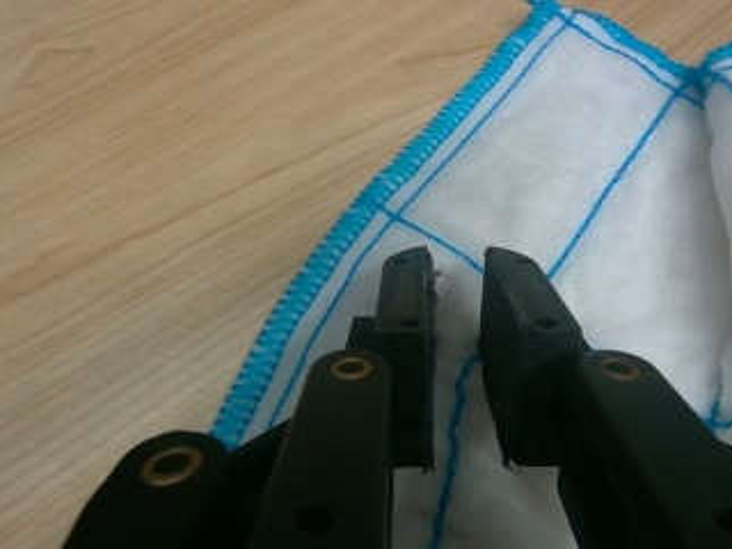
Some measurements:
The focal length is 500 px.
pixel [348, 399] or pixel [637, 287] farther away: pixel [637, 287]
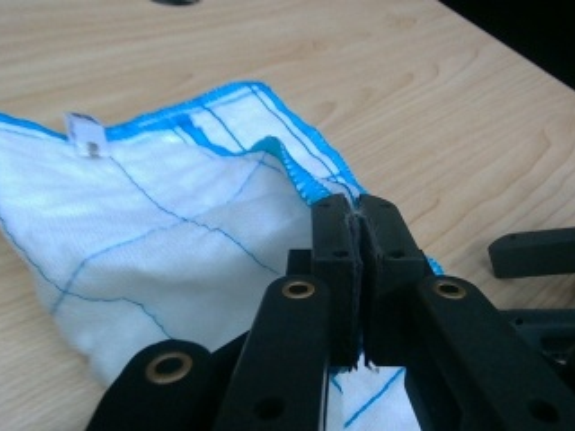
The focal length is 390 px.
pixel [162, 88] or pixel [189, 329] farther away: pixel [162, 88]
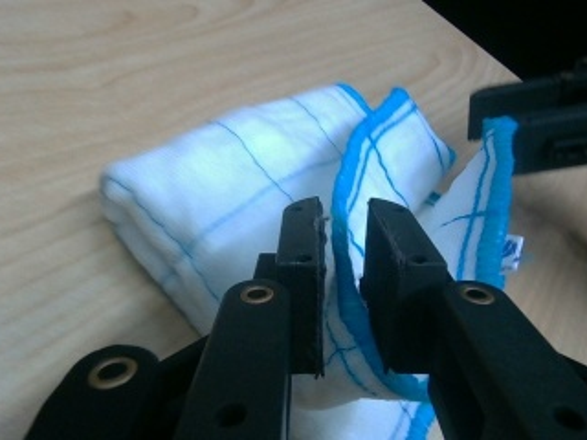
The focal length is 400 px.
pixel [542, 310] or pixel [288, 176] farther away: pixel [542, 310]
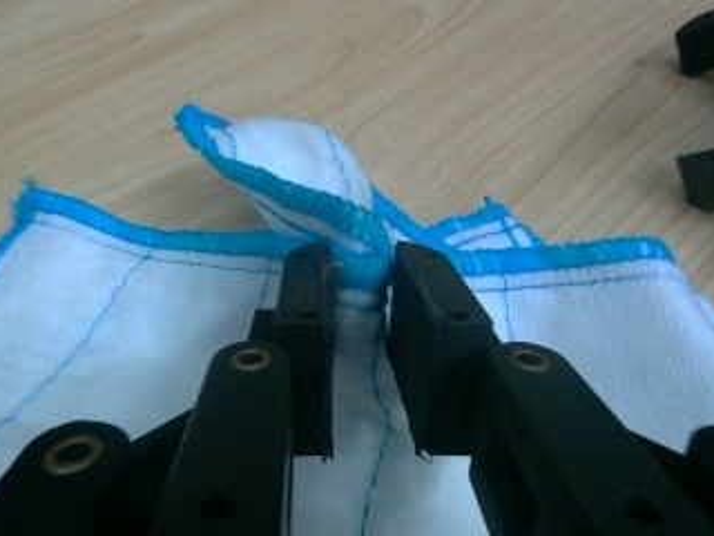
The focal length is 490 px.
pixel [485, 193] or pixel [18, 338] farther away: pixel [485, 193]
